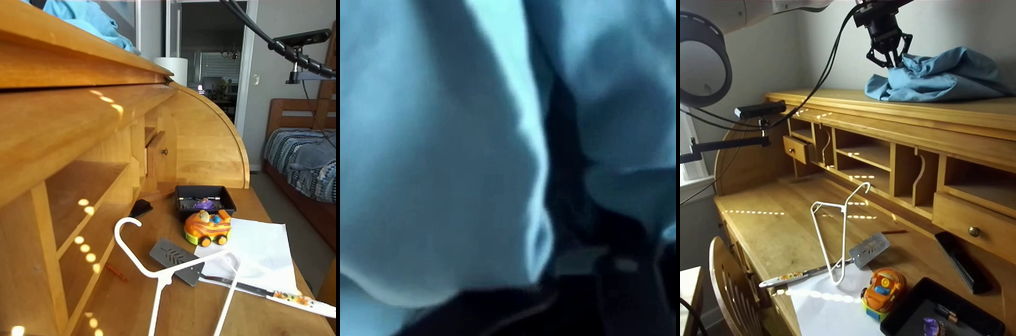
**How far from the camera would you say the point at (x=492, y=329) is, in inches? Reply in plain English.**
The point at (x=492, y=329) sits about 4.3 inches away.

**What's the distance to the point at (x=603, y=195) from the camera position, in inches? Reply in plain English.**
Depth: 5.7 inches.

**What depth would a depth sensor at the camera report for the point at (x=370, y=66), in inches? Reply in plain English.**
The depth is 5.1 inches.

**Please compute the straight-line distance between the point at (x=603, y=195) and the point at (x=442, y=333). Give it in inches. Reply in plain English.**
About 2.0 inches.

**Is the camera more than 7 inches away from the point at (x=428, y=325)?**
nope

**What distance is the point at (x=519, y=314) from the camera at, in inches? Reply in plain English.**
Estimated at 4.5 inches.

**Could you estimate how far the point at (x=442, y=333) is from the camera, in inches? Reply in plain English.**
4.2 inches.

